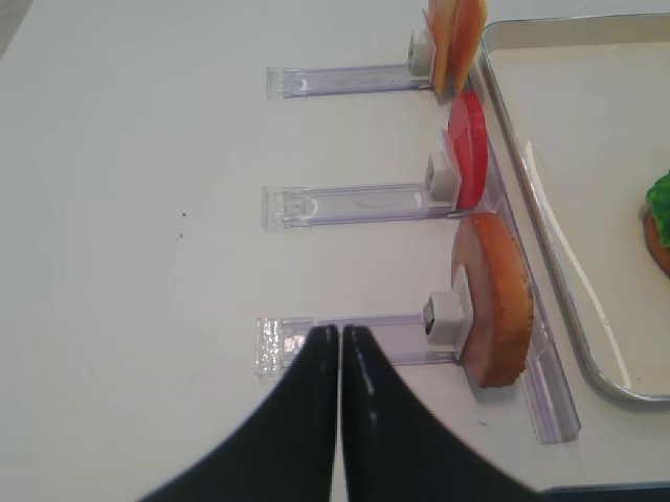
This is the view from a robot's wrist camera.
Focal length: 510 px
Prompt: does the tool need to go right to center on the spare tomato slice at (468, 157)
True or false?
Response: true

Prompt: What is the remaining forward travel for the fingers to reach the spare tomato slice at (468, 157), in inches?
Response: 9.6 inches ahead.

